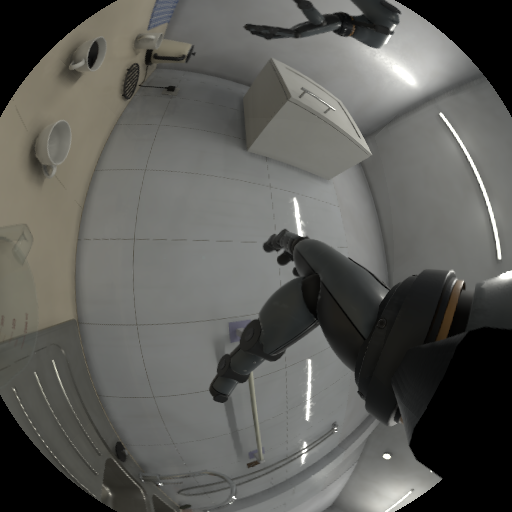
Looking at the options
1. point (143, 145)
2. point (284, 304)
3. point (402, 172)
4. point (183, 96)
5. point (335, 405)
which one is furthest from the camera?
point (402, 172)

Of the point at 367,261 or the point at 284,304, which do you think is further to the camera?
the point at 367,261

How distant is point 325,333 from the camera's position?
66mm

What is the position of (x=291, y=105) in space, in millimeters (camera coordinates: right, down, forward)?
(121, -513, 435)

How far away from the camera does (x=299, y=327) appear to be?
0.268 feet

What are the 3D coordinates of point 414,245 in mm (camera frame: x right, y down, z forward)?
(1251, -83, 985)

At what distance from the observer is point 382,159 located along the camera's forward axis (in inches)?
45.17

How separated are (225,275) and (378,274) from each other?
1.160 m

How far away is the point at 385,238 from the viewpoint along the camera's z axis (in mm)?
1227

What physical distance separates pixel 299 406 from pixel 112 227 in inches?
40.58

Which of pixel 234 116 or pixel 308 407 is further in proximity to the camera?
pixel 234 116

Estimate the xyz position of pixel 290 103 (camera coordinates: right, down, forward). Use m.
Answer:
(0.116, -0.514, 0.426)

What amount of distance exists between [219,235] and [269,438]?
92.3 cm

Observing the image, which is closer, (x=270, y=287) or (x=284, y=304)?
(x=284, y=304)

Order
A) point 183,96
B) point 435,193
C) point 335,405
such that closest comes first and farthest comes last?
1. point 183,96
2. point 335,405
3. point 435,193

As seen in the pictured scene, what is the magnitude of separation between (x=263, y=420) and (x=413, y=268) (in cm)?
143.5

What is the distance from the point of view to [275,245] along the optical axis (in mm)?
192

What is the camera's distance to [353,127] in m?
0.655

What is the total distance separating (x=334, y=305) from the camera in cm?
6.4

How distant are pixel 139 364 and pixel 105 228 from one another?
419 mm

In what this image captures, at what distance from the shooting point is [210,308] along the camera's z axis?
1.673 ft

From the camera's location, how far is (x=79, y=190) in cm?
30.5

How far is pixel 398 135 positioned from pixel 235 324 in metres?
1.917
